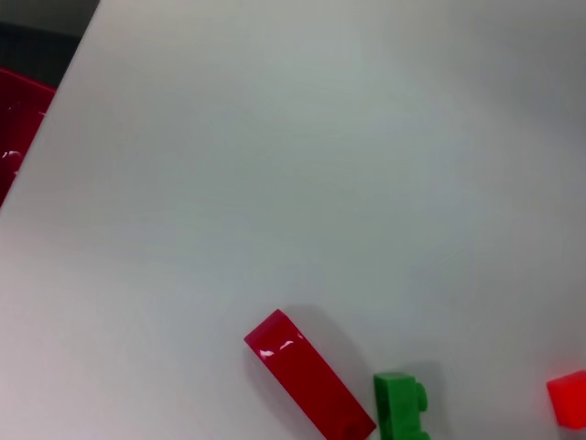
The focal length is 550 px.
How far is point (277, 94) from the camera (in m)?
0.198
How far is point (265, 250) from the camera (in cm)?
18.8
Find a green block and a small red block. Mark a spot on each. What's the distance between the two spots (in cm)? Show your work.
Green block: pixel (400, 405), depth ~ 17.3 cm
Small red block: pixel (568, 399), depth ~ 18.8 cm
Offset across the image ~ 5.9 cm
Depth offset = 18.8 - 17.3 = 1.5 cm
Straight-line distance = sqrt(offset across the image**2 + depth offset**2) = sqrt(5.9**2 + 1.5**2) = 6.1 cm
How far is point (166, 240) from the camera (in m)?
0.185
